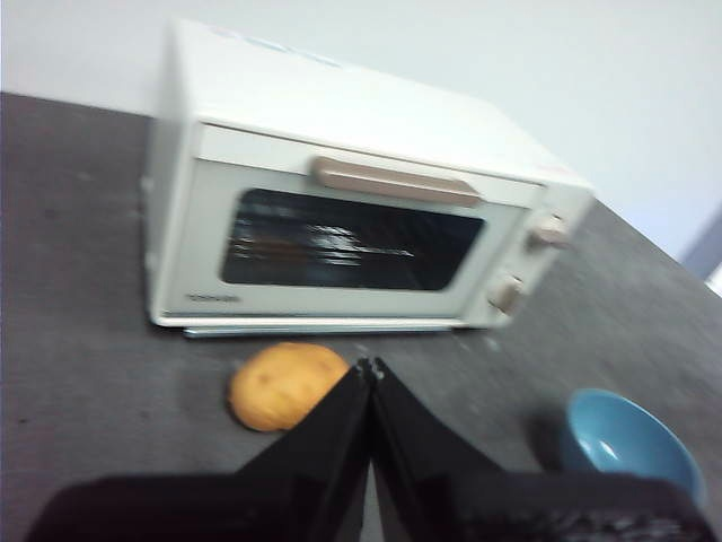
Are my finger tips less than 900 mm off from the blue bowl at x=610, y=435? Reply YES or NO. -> YES
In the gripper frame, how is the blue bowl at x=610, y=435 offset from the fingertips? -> right: 227 mm, down: 245 mm, forward: 297 mm
